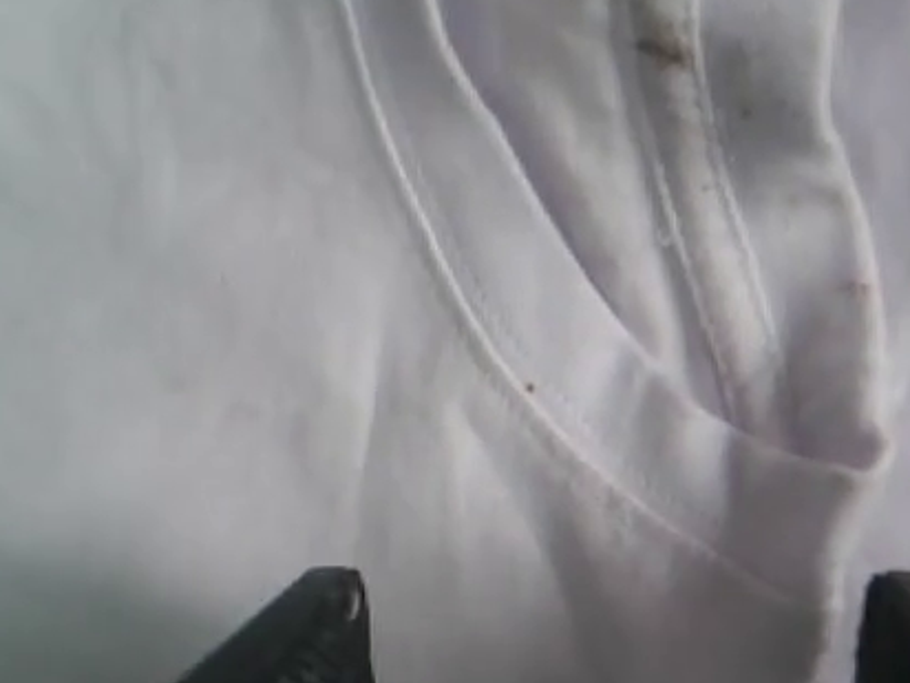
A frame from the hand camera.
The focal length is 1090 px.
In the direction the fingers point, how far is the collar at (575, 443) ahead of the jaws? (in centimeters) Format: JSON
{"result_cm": 4.3}
